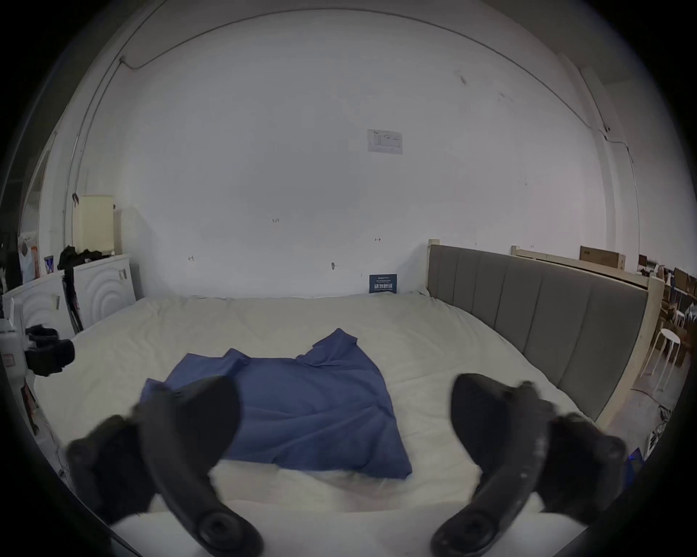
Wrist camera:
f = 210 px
please estimate depth for the surface at 377,272
(Unit: inches)
49.9 in
For this image, is the camera closer to the surface at 234,264 or not, when compared with the surface at 331,352? (Y/N)
N
Estimate the camera's range to the surface at 285,413. (Unit: inches)
14.3 in
how far is the surface at 210,266 from the surface at 234,264 in real life
(Unit: inches)
7.2 in
How far does the surface at 463,196 lie from the point of view of this shot, in inches?
47.9 in
Compute the depth of the surface at 188,200 in camera coordinates. (Unit: inches)
41.1 in
From the surface at 331,352, how far is the surface at 377,272, in inches?
30.5 in
